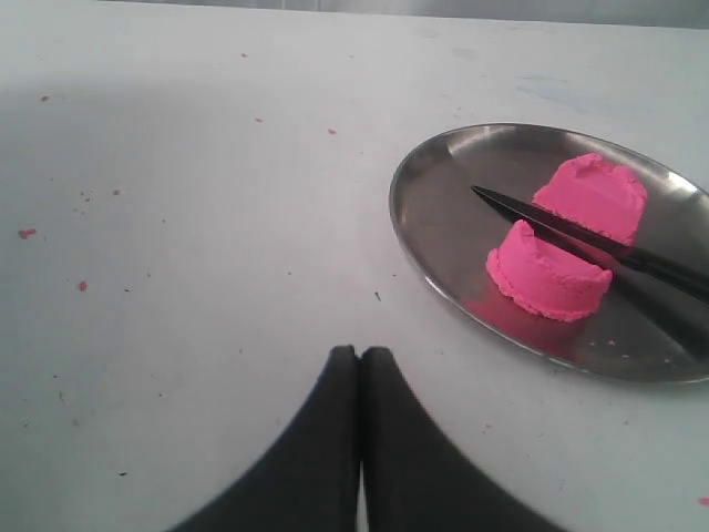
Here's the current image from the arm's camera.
Would the plate at pixel (443, 227) be farther from the viewpoint than the spot at pixel (280, 452)? Reply YES or NO. YES
From the camera, how far is the blade at pixel (576, 235)? Answer in inches. 13.6 inches
Tell me if the spot at pixel (466, 175) is farther away than the spot at pixel (412, 318). Reply YES or NO. YES
How far from the camera would you say the spot at pixel (142, 345) is? Answer in inches. 11.0 inches
what is distance of the spot at pixel (704, 124) to the camera
Answer in inches. 21.7 inches
Which is closer to the camera if you compare the spot at pixel (610, 252) and the spot at pixel (315, 118)? the spot at pixel (610, 252)
How far from the blade at pixel (576, 235) is the plate at pixel (443, 227)? Answer in inches. 3.3 inches
Find the distance between the spot at pixel (704, 124) and the spot at pixel (315, 118). Answer in inches. 15.4 inches
